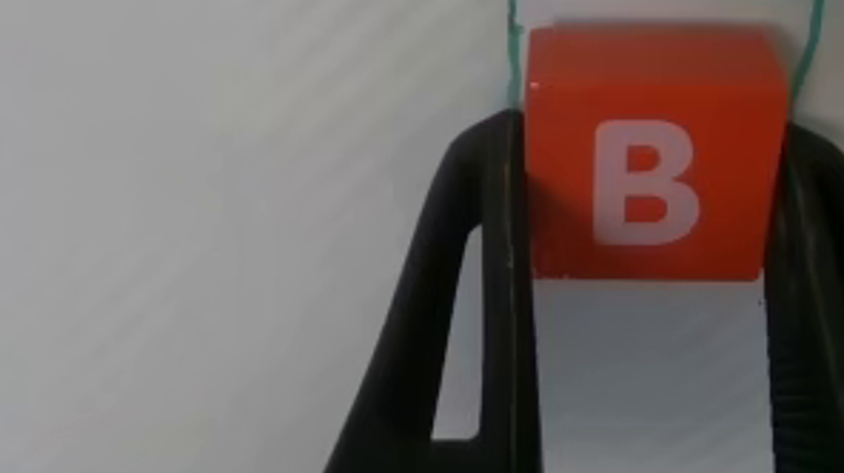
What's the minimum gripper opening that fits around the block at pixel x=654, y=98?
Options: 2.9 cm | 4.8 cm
2.9 cm
